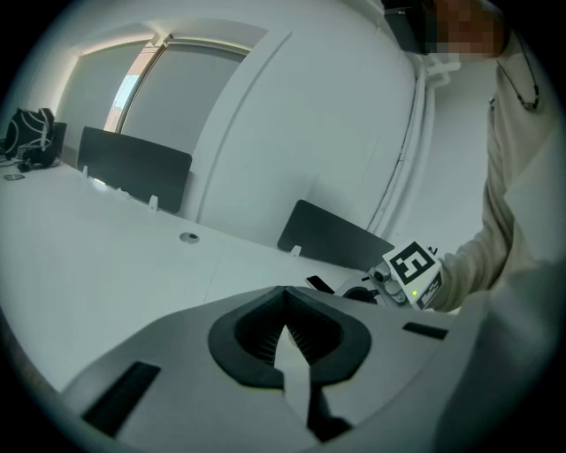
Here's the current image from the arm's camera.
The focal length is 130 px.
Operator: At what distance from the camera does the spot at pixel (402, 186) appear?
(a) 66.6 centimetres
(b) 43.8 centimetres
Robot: a
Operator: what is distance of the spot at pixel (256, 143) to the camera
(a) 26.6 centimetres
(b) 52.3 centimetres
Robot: b
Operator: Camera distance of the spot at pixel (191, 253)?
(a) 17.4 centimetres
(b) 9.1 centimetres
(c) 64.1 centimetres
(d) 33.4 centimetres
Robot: d
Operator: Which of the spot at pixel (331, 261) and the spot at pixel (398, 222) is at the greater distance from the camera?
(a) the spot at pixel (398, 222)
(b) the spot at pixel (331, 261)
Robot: a
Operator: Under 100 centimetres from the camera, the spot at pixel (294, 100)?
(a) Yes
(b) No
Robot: a
